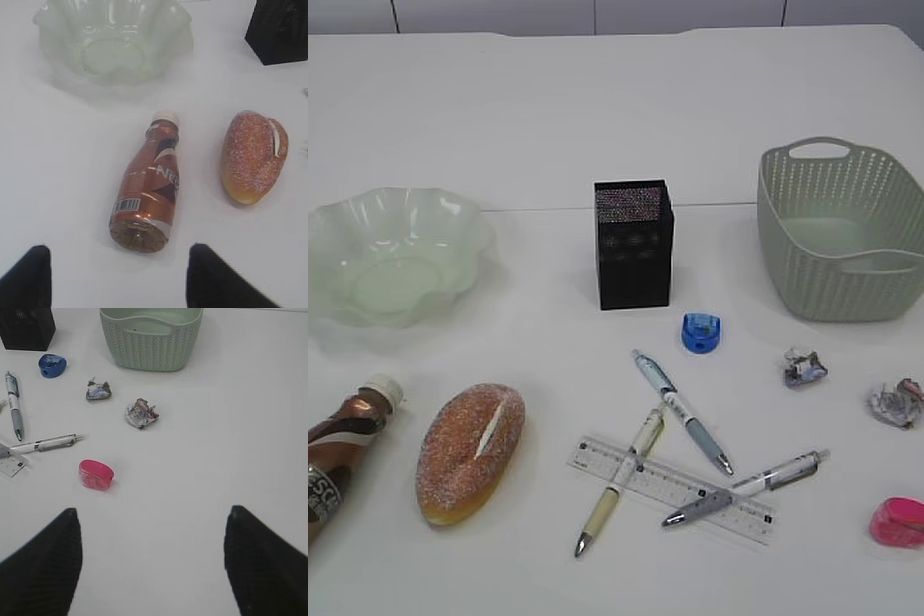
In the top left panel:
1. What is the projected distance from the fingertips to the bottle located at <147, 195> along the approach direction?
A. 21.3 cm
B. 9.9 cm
A
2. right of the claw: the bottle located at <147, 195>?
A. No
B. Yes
B
